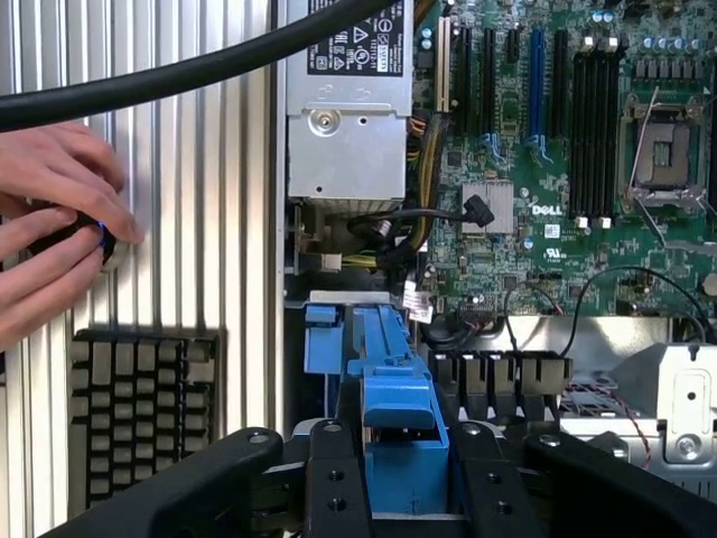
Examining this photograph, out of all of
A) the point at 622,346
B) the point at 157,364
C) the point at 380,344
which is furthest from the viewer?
the point at 622,346

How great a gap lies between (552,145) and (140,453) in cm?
44.7

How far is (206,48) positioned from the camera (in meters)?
0.39

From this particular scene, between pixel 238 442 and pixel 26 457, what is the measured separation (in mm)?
448

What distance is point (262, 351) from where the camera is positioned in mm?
408

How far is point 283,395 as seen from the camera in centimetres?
23.8

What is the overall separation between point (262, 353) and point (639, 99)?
15.94 inches

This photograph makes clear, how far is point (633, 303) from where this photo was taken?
15.35 inches

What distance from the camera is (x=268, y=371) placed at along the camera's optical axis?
0.41 meters

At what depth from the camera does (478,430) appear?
0.359 feet

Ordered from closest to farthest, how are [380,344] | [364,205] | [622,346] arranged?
[380,344] → [364,205] → [622,346]

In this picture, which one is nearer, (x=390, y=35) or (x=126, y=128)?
(x=390, y=35)

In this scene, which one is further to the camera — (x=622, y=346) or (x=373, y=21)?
(x=622, y=346)

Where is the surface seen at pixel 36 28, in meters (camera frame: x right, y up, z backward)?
(-0.286, 0.218, -0.388)

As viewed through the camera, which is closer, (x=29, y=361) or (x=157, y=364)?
(x=157, y=364)

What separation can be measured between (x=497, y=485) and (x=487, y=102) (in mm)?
355

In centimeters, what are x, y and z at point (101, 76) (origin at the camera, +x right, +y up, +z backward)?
(-23.2, 17.8, -39.4)

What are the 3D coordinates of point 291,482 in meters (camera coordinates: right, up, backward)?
(-0.015, -0.047, -0.099)

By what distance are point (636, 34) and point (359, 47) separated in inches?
11.77

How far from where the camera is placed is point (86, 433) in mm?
379

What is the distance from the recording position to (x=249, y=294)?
40.6cm

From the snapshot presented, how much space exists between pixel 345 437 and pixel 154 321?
0.36 m

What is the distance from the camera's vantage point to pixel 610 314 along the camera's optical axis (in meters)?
0.39
